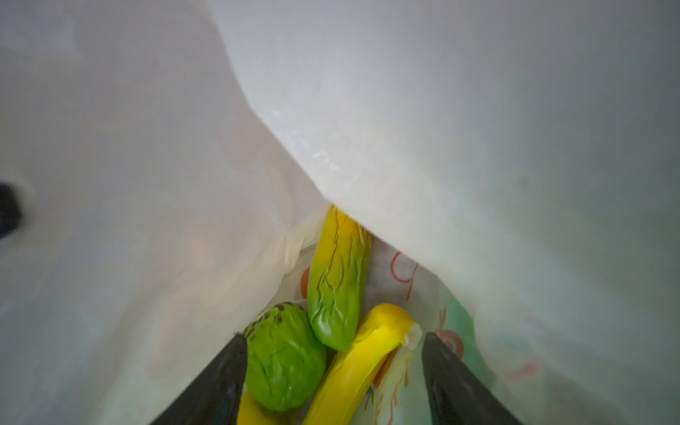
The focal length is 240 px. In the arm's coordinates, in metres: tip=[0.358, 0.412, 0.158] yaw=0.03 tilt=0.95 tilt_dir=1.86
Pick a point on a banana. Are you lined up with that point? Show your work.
Banana: pixel (367, 360)
Going straight down, the gripper lands at: (376, 337)
Gap right in the image ≈ -0.008 m
Gap up in the image ≈ -0.014 m
Image right, in the arm's axes = (cos(yaw), sin(yaw)) = (cos(0.03), sin(0.03)) = (1.000, 0.030)
Image up, in the arm's axes = (-sin(yaw), cos(yaw)) = (-0.030, 1.000)
Move = gap right · image right + gap up · image up = -0.008 · (1.000, 0.030) + (-0.014) · (-0.030, 1.000) = (-0.008, -0.014) m
New position = tip + move = (0.358, 0.412) + (-0.008, -0.014) = (0.350, 0.398) m
Distance to move = √((-0.008)² + (-0.014)²) = 0.016 m
Lined up (within 0.02 m)? 0.016 < 0.02, so yes
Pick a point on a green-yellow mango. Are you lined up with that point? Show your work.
Green-yellow mango: pixel (337, 287)
Going straight down, the gripper lands at: (376, 337)
Gap right in the image ≈ -0.025 m
Gap up in the image ≈ 0.033 m
Image right, in the arm's axes = (cos(yaw), sin(yaw)) = (cos(0.03), sin(0.03)) = (1.000, 0.030)
Image up, in the arm's axes = (-sin(yaw), cos(yaw)) = (-0.030, 1.000)
Move = gap right · image right + gap up · image up = -0.025 · (1.000, 0.030) + 0.033 · (-0.030, 1.000) = (-0.026, 0.032) m
New position = tip + move = (0.358, 0.412) + (-0.026, 0.032) = (0.332, 0.444) m
Distance to move = √((-0.026)² + 0.032²) = 0.041 m
Lined up (within 0.02 m)? 0.041 ≥ 0.02, so no
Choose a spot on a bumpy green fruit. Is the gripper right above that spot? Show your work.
Bumpy green fruit: pixel (285, 363)
Going straight down, the gripper lands at: (376, 337)
Gap right in the image ≈ -0.062 m
Gap up in the image ≈ -0.015 m
Image right, in the arm's axes = (cos(yaw), sin(yaw)) = (cos(0.03), sin(0.03)) = (1.000, 0.030)
Image up, in the arm's axes = (-sin(yaw), cos(yaw)) = (-0.030, 1.000)
Move = gap right · image right + gap up · image up = -0.062 · (1.000, 0.030) + (-0.015) · (-0.030, 1.000) = (-0.062, -0.017) m
New position = tip + move = (0.358, 0.412) + (-0.062, -0.017) = (0.296, 0.395) m
Distance to move = √((-0.062)² + (-0.017)²) = 0.064 m
Lined up (within 0.02 m)? 0.064 ≥ 0.02, so no
